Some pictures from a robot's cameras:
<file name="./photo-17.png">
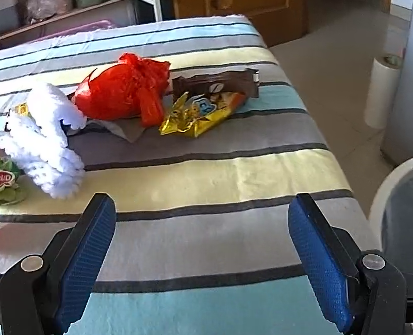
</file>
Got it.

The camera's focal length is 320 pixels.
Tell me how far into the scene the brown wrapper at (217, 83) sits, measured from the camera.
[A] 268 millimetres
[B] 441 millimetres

A

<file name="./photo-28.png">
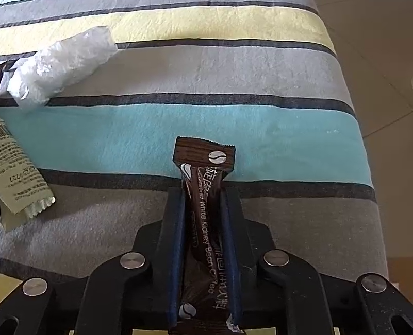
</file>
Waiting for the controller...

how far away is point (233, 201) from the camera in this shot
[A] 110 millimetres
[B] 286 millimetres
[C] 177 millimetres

A

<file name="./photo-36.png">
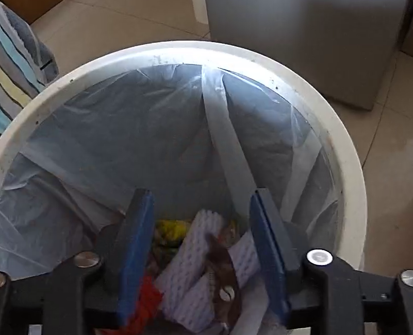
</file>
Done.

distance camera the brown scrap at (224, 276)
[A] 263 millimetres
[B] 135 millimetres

A

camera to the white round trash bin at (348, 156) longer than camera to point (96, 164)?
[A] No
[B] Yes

A

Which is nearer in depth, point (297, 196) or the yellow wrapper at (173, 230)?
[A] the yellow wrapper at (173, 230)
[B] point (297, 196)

B

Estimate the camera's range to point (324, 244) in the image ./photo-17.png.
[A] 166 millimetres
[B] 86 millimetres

B

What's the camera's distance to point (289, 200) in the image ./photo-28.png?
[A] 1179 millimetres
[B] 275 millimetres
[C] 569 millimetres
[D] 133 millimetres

D

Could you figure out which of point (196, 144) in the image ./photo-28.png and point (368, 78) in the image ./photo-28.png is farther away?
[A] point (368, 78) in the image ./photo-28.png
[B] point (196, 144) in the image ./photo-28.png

A

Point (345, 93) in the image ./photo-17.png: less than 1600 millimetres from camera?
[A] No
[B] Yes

B

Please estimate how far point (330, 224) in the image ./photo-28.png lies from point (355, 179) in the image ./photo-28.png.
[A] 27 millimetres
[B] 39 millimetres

A

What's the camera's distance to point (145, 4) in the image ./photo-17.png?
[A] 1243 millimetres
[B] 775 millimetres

A

